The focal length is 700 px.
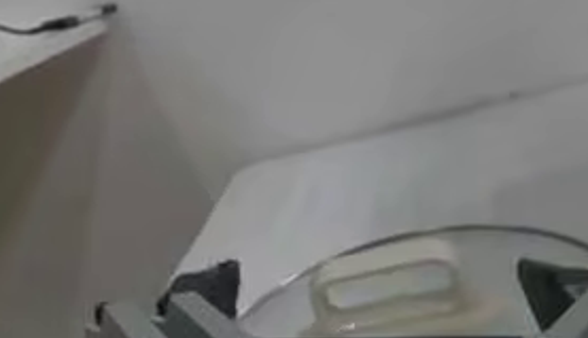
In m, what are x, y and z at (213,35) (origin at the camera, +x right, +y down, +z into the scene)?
(-0.090, -0.151, 0.785)

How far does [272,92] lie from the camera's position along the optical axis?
79.7 centimetres

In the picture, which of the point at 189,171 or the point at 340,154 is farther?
the point at 189,171

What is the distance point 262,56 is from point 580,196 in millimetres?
397

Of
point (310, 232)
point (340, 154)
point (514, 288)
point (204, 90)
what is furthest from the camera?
point (204, 90)

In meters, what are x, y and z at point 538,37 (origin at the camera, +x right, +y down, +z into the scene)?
(0.262, -0.141, 0.721)

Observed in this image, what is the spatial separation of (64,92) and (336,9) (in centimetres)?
34.1

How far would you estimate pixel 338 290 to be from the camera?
0.412 metres

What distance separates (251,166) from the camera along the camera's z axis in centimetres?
80.2

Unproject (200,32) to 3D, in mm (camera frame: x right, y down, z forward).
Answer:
(-104, -154, 787)

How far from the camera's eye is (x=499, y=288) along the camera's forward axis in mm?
438

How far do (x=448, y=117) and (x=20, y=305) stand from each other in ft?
2.032

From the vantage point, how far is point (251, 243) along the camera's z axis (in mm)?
616

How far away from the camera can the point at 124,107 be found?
2.746 ft

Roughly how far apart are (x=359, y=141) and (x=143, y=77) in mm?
263

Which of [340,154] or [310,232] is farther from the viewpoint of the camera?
[340,154]

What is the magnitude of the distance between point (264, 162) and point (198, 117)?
0.312ft

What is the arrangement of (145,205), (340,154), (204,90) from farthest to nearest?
(145,205) > (204,90) > (340,154)

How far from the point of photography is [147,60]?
2.658 ft

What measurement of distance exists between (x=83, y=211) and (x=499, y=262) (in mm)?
590

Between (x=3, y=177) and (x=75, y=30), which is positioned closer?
(x=75, y=30)

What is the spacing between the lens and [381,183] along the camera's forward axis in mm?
647

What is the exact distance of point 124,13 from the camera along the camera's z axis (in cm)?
79.5
